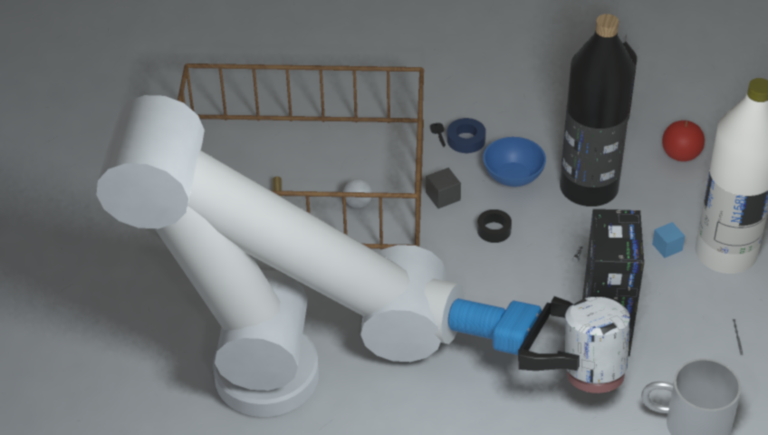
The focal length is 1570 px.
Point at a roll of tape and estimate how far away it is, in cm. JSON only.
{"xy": [466, 142], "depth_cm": 237.6}
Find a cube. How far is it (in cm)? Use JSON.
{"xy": [443, 188], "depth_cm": 228.2}
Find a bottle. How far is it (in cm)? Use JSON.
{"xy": [597, 117], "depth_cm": 217.9}
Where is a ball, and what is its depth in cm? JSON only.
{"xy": [358, 188], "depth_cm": 228.0}
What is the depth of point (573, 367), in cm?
195.7
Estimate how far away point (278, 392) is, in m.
2.029
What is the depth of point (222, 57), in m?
2.553
